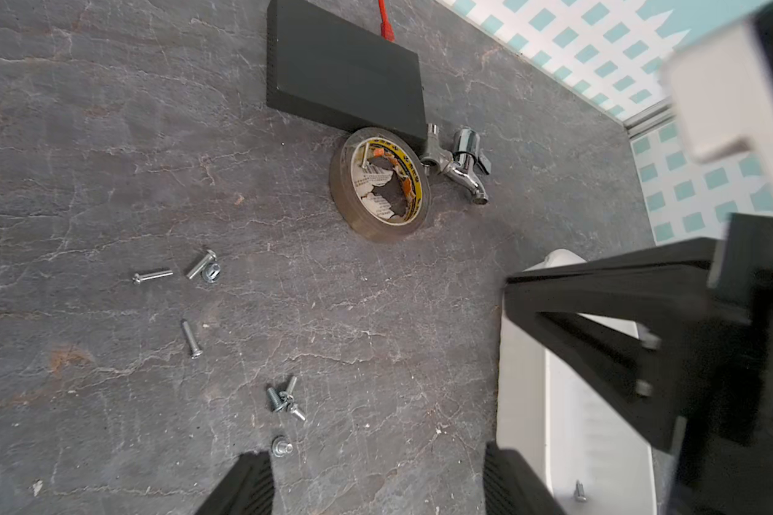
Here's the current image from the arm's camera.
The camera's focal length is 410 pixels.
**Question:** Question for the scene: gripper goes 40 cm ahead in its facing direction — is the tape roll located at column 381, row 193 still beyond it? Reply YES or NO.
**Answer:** NO

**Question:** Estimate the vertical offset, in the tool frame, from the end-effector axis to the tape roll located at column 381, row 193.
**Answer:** down: 4.5 cm

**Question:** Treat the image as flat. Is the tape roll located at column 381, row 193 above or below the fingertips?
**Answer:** above

